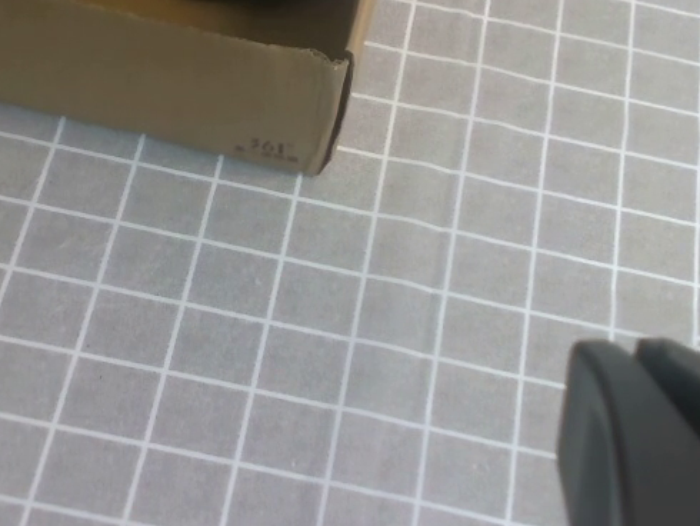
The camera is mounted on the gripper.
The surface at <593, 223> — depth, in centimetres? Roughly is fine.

52 cm

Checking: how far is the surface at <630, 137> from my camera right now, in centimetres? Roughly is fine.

55 cm

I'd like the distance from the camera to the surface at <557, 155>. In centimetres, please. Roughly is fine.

53 cm

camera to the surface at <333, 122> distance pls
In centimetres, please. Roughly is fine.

44 cm

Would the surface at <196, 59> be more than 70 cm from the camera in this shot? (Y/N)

N

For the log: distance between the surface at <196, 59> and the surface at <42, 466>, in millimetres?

217 mm

